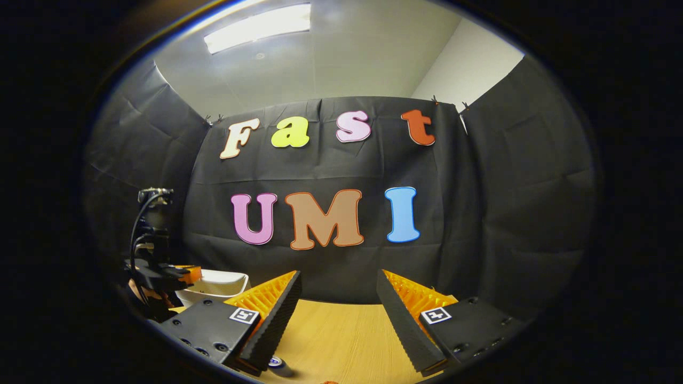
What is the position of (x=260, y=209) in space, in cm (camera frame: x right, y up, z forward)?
(-37.0, -0.6, 82.0)

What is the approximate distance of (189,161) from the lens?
80.2cm

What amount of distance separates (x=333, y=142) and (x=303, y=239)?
1.841ft

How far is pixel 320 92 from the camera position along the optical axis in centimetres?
171.3

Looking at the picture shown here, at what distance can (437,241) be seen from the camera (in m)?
0.691

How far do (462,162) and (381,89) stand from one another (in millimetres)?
1670

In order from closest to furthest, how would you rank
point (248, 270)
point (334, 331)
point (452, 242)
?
1. point (334, 331)
2. point (452, 242)
3. point (248, 270)

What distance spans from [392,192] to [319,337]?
73.0 centimetres

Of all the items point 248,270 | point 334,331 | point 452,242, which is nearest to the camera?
point 334,331

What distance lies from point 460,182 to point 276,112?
1153mm

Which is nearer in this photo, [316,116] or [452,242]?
[452,242]

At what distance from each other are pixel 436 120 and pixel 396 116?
0.835 feet

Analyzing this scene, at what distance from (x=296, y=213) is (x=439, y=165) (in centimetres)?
74.4

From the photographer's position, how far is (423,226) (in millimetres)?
714

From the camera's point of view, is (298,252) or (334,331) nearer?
(334,331)

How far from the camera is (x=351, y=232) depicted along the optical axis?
0.756m

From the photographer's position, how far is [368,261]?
737 millimetres

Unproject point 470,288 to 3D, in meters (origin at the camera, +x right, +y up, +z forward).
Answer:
(0.714, -0.481, 0.626)

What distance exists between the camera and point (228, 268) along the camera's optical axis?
2.613 feet

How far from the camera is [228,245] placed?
803 mm

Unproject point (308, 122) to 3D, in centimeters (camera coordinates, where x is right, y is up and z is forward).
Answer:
(-14.9, 54.5, 87.2)

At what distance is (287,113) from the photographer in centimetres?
90.9

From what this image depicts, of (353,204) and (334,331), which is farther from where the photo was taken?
(353,204)
